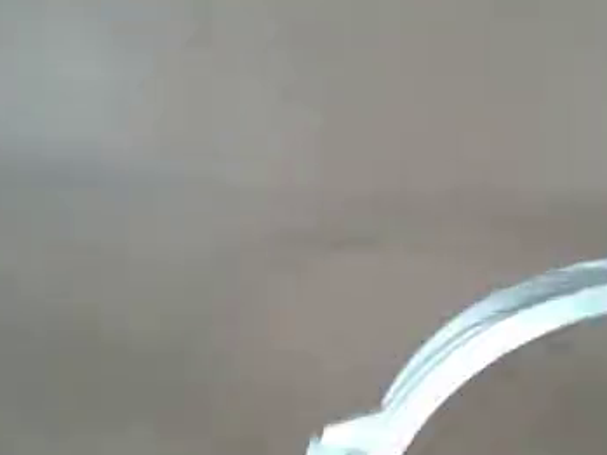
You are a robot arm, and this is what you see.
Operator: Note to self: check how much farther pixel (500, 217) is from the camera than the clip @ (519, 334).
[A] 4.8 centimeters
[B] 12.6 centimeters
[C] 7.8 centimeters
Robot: B
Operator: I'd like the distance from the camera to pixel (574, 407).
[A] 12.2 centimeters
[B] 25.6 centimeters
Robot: B
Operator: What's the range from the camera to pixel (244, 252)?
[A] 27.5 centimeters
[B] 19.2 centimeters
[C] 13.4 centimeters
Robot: A
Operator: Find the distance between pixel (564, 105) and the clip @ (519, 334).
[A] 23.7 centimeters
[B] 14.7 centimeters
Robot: B
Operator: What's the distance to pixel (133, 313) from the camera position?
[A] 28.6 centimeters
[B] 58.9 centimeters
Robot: A
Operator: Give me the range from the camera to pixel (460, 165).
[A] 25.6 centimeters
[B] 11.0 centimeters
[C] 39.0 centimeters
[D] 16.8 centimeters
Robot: A
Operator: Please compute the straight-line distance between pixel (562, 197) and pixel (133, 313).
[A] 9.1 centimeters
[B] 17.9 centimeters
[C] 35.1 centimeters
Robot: B
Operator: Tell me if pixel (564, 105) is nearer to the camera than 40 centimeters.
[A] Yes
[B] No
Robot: A
